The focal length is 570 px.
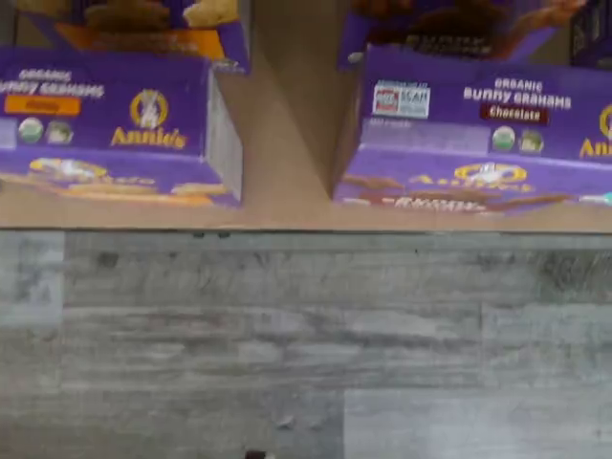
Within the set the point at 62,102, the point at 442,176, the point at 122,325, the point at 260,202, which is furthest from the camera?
the point at 122,325

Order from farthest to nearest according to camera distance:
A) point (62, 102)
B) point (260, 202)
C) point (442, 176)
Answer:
1. point (260, 202)
2. point (442, 176)
3. point (62, 102)

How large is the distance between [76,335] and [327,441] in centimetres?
23.8

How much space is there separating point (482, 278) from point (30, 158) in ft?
1.275

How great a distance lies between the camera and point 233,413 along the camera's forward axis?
0.506m

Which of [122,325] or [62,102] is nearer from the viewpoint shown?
[62,102]

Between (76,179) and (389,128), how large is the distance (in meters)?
0.169

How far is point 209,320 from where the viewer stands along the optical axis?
0.510 meters

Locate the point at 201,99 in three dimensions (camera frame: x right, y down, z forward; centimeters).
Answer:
(-4.9, -6.1, 25.2)

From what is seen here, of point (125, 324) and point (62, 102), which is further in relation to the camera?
point (125, 324)

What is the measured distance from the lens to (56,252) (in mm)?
508

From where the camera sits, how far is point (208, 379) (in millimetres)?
507

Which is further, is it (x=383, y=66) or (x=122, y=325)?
(x=122, y=325)

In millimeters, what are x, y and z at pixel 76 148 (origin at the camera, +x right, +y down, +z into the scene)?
(-103, -39, 250)

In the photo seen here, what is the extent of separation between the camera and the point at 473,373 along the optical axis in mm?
517

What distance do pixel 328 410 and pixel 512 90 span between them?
34.2 cm

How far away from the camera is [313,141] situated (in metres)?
0.454

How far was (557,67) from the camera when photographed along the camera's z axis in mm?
255

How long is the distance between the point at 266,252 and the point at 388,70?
0.933 feet

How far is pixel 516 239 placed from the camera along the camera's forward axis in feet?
1.723

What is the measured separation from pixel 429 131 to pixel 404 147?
13 millimetres

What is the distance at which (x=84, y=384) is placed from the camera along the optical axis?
502 millimetres

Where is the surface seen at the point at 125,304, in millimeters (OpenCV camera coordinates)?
(-165, 57, 507)
